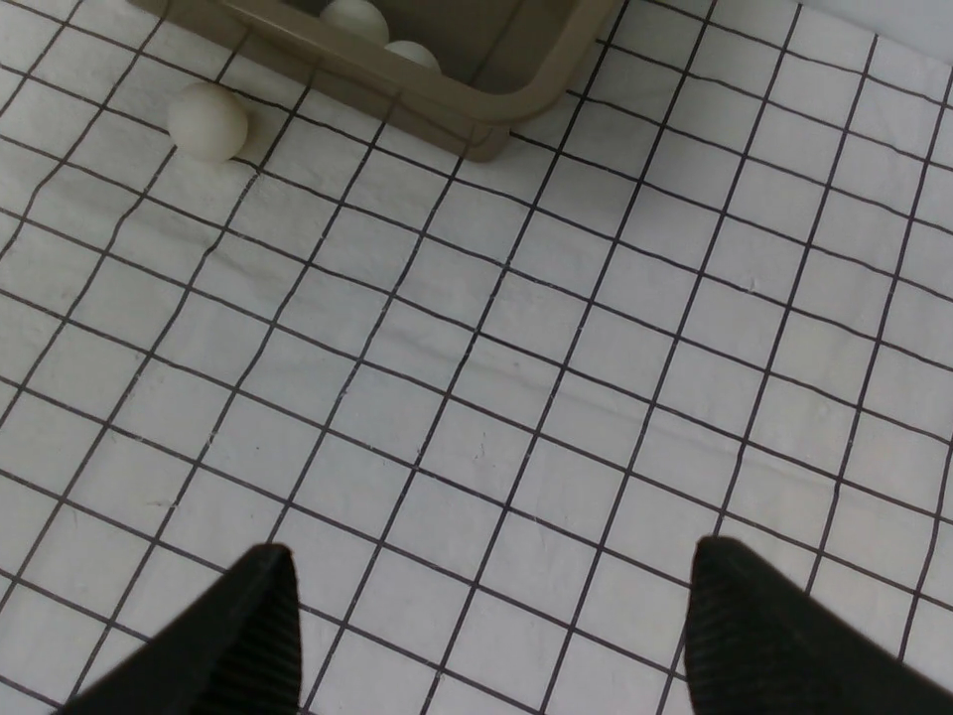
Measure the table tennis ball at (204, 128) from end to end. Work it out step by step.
Real size: about 3.9 cm
Edges: (191, 156), (225, 89)
Apparent size = sqrt((225 - 191)^2 + (156 - 89)^2) = 75 px
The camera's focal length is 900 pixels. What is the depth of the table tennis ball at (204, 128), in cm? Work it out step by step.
Distance = focal length * real size / apparent size = 900 * 3.9 / 75 = 46.8 cm
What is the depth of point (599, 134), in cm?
49.8
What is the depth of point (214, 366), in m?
0.441
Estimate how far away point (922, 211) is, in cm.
49.1
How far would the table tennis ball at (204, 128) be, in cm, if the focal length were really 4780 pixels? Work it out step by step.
Distance = focal length * real size / apparent size = 4780 * 3.9 / 75 = 248.6 cm
